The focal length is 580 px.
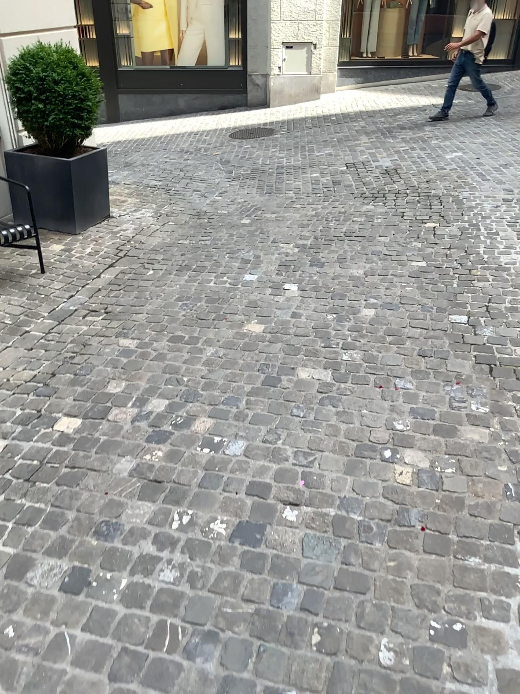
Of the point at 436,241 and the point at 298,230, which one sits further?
the point at 298,230

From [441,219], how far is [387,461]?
127 inches

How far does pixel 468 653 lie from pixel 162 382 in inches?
68.9

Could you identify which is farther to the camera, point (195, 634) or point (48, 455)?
point (48, 455)

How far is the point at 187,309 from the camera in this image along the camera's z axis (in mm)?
3553

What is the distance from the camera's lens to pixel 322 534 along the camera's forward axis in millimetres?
1907

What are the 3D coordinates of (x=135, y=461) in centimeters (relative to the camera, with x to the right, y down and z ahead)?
(-49, 48, 228)

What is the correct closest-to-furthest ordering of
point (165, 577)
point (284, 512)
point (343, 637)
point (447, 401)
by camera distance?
1. point (343, 637)
2. point (165, 577)
3. point (284, 512)
4. point (447, 401)

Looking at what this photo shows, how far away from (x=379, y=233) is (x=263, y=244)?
0.96 metres

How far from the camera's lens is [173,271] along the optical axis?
13.6 ft

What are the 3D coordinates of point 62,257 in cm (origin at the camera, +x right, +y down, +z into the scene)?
(-150, -63, 440)

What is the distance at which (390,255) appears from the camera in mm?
4215

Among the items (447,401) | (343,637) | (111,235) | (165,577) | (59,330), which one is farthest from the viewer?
(111,235)

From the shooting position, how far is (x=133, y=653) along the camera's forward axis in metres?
1.56

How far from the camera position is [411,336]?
310cm

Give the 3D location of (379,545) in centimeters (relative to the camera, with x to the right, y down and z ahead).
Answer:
(39, 66, 185)

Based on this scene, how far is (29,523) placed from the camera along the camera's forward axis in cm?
200

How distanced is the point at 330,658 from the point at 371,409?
1179mm

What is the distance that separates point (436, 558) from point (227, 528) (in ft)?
2.22

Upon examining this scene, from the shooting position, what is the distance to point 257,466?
7.32ft

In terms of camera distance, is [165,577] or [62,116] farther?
[62,116]

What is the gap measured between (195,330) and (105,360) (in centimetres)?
53

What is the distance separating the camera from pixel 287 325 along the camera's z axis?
329 cm
